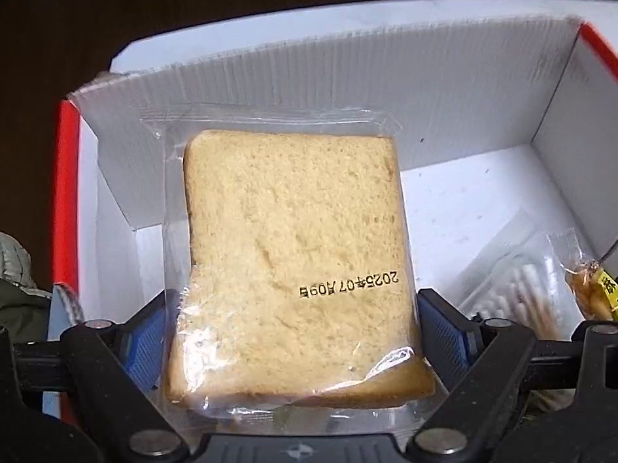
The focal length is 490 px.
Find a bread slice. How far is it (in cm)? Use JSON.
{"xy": [297, 298], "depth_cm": 13.8}
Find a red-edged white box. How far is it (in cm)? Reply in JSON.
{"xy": [516, 112], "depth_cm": 29.1}
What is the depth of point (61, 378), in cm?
8.2
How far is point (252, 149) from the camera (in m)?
0.161
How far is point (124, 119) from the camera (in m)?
0.218
